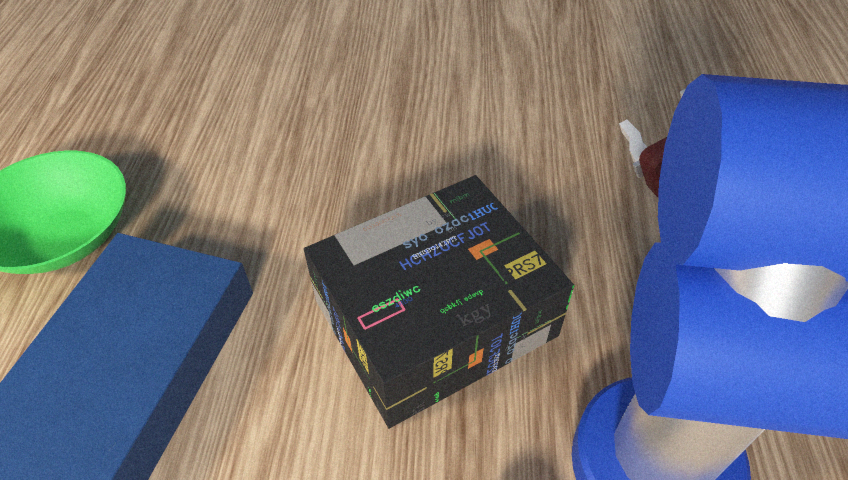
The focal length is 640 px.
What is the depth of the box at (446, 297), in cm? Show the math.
Physical size ≈ 16.4 cm
Opposite edges: (398, 208), (488, 373)
Size in pixels = √((488 − 398)² + (373 − 208)²) = 188 px
Distance = focal length × physical size / size in pixels = 640 × 16.4 / 188 = 55.8 cm
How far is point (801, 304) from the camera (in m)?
0.31
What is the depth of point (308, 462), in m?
0.51
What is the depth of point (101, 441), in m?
0.47
